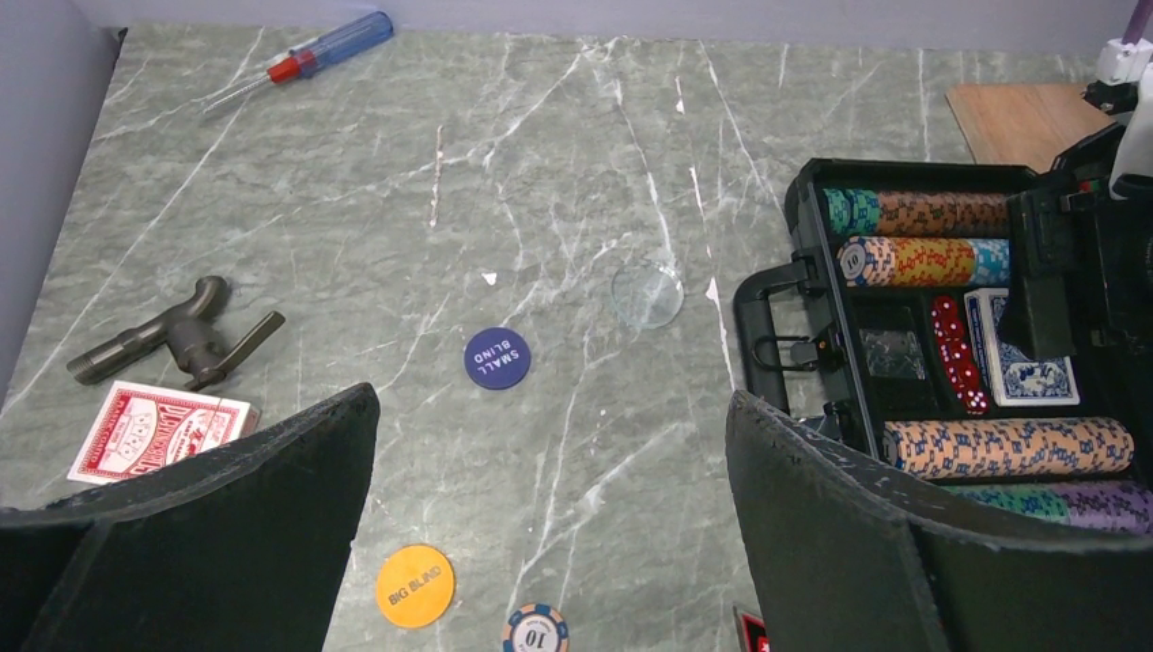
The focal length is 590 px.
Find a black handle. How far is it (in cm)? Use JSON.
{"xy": [768, 340], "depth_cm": 43.6}
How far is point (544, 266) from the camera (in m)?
0.469
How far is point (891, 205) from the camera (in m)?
0.468
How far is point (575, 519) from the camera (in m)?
0.394
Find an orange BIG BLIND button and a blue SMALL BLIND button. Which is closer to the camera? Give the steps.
Orange BIG BLIND button: pixel (414, 584), depth: about 36.6 cm
Blue SMALL BLIND button: pixel (498, 359), depth: about 43.1 cm
Comparison: 36.6 < 43.1
Answer: orange BIG BLIND button
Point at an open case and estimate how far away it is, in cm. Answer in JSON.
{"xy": [817, 174], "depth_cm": 47.4}
